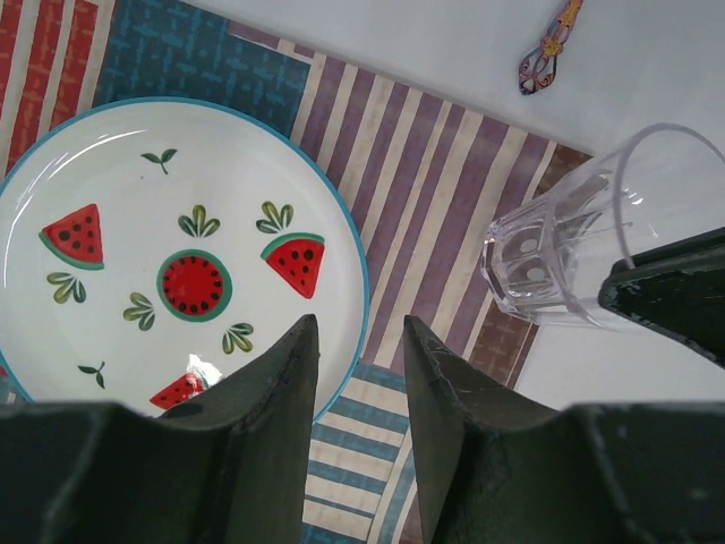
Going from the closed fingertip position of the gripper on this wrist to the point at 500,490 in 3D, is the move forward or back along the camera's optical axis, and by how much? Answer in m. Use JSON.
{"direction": "back", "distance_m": 0.094}

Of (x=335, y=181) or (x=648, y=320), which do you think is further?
(x=335, y=181)

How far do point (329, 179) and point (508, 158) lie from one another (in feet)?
0.334

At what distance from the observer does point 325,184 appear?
22.8 centimetres

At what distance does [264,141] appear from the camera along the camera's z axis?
0.746 feet

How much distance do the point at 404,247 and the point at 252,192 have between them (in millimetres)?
91

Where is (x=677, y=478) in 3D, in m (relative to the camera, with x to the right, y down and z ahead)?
(0.022, 0.015, 0.031)

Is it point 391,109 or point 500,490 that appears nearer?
point 500,490

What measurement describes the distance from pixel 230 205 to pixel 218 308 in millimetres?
59

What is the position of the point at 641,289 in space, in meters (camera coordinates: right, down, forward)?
(0.090, 0.005, 0.142)

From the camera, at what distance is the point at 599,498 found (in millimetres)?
33

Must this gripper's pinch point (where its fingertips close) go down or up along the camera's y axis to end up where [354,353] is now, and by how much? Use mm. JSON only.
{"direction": "down", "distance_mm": 26}

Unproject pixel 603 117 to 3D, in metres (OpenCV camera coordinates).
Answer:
(0.137, -0.090, 0.251)

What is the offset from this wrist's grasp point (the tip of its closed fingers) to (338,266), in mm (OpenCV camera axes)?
(-13, -22, 99)

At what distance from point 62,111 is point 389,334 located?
0.220 m

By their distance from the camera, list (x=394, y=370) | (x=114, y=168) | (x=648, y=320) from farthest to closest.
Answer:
(x=394, y=370) → (x=114, y=168) → (x=648, y=320)

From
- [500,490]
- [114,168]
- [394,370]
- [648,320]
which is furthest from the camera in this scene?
[394,370]

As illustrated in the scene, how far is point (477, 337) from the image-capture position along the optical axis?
0.881ft

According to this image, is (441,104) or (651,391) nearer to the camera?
(441,104)

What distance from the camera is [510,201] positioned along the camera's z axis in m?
0.255

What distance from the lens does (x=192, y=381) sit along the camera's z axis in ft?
0.844

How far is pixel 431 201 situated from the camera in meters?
0.253

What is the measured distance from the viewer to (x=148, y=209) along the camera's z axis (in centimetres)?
24.0

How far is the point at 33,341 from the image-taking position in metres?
0.245

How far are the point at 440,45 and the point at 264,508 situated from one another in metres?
0.242

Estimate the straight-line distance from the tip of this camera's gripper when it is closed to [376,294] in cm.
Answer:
11.3

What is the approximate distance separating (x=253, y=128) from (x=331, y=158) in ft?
0.150
